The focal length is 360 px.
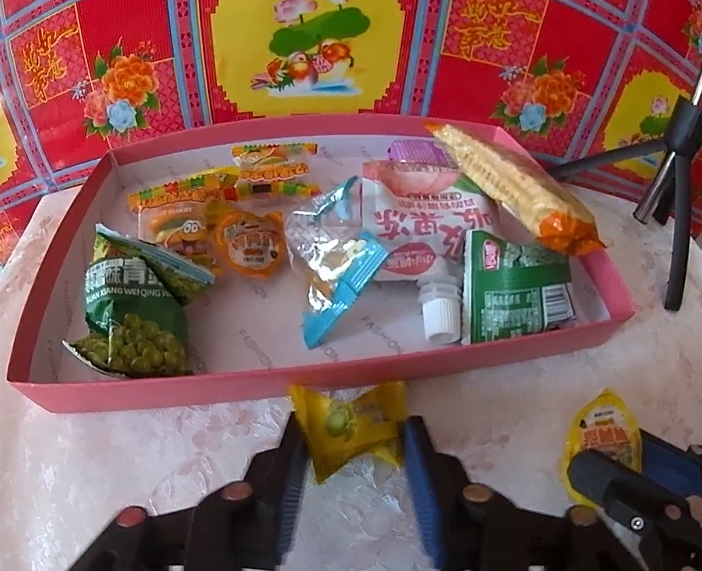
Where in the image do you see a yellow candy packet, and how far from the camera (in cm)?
(350, 430), 10.1 cm

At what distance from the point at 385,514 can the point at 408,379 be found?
51 mm

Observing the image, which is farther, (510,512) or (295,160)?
(295,160)

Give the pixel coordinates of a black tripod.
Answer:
[681, 226]

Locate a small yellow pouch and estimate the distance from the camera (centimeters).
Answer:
(603, 424), 10.7 centimeters

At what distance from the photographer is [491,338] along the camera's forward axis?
5.29 inches

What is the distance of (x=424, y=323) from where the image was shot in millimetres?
144

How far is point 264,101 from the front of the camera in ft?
0.68

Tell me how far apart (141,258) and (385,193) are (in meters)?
0.11

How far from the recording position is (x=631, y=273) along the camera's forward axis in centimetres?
19.7

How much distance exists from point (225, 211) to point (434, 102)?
0.508 ft

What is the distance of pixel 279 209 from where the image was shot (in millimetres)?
188

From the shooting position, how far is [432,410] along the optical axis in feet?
0.42

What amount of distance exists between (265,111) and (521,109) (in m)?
0.18

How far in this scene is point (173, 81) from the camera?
18.2 centimetres

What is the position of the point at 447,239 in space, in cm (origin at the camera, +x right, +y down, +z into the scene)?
(4.1, -2.1, 15.0)

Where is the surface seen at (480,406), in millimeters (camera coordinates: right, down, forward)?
(53, 48, 131)

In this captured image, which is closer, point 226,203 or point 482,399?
point 482,399

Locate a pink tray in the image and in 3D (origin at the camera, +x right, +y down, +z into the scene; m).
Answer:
[311, 378], at (-0.013, 0.030, 0.110)

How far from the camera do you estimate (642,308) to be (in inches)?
6.97

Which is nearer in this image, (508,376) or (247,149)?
(508,376)
